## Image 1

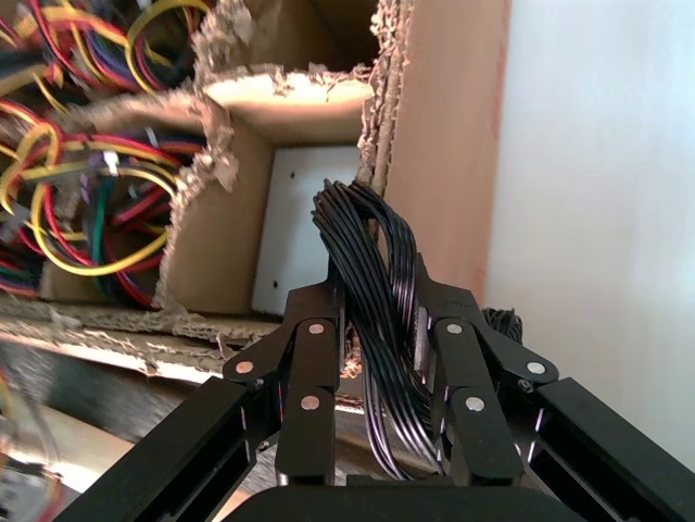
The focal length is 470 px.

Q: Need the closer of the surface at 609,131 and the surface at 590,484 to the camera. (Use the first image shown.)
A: The surface at 590,484.
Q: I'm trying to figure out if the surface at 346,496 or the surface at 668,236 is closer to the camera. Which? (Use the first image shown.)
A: The surface at 346,496.
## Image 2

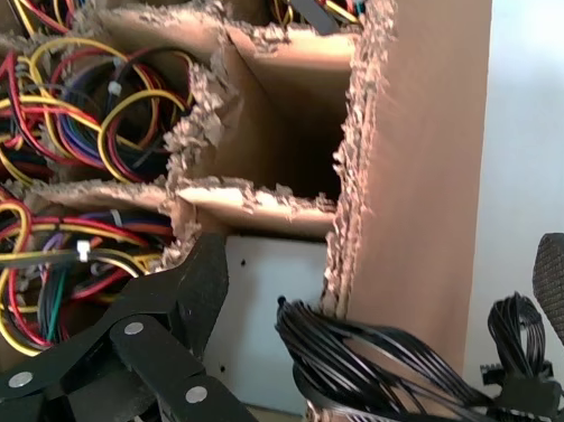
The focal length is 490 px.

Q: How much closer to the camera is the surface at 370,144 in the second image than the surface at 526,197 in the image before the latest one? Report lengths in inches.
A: 7.8 in.
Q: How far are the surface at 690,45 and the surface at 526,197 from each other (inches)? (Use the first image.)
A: Roughly 7.2 in.
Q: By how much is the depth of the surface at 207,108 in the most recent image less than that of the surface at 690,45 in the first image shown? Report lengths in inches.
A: 5.0 in.
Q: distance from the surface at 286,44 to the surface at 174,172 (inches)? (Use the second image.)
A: Roughly 3.5 in.
